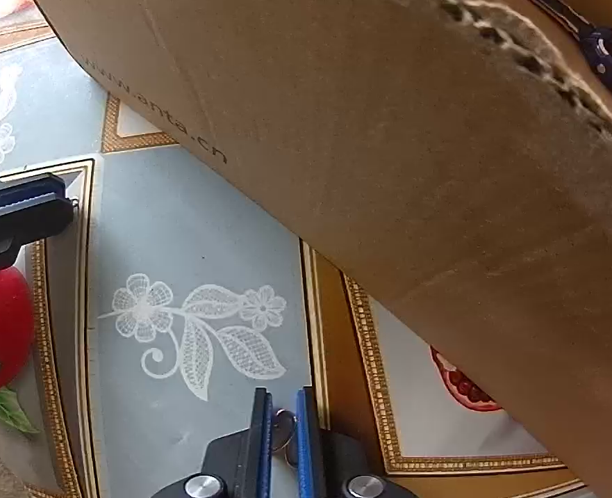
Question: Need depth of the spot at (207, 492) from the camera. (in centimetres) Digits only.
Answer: 6.8

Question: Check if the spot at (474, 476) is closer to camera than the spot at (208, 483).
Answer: No

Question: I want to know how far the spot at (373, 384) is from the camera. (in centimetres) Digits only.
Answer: 14.0

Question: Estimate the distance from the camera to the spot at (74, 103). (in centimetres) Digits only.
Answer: 18.6

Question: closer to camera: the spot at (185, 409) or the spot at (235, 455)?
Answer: spot at (235, 455)

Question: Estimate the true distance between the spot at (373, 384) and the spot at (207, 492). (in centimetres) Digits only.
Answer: 8.3

